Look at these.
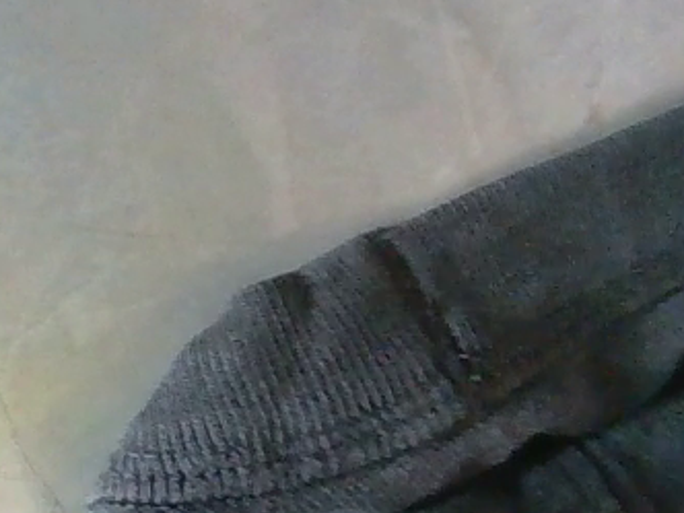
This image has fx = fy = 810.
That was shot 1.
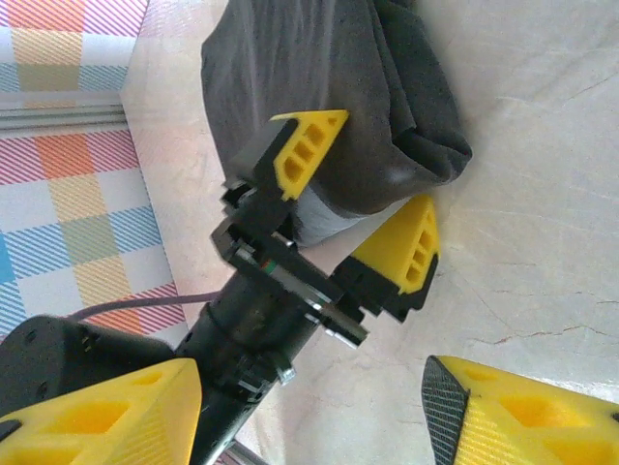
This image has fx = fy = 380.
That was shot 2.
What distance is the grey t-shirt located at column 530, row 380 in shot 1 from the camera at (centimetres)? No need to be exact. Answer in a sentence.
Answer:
That's 9 cm.
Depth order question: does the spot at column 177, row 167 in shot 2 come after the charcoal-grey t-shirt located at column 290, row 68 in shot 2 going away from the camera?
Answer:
Yes.
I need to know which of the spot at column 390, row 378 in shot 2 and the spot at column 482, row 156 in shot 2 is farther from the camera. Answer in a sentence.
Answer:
The farther one is the spot at column 390, row 378 in shot 2.
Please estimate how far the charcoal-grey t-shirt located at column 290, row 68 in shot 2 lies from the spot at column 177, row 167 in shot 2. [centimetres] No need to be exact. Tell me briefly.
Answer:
Approximately 38 cm.
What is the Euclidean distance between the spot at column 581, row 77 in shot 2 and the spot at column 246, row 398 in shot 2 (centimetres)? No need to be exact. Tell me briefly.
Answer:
About 22 cm, straight-line.
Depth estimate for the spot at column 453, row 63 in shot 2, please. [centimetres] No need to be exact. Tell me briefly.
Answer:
About 21 cm from the camera.
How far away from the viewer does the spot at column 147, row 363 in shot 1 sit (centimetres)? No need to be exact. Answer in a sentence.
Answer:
It's roughly 10 cm from the lens.
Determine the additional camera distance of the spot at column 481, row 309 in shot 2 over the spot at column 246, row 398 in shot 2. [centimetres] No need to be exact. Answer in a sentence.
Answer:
The spot at column 481, row 309 in shot 2 is farther by 4 cm.
